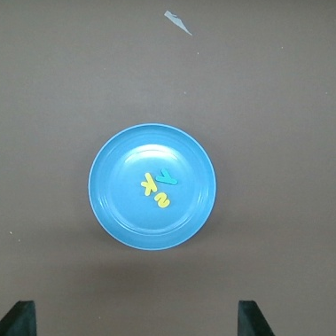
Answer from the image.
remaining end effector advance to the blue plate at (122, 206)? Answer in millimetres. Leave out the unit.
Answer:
385
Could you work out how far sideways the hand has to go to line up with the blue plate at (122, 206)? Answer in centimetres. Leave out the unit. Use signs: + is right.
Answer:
-5.1
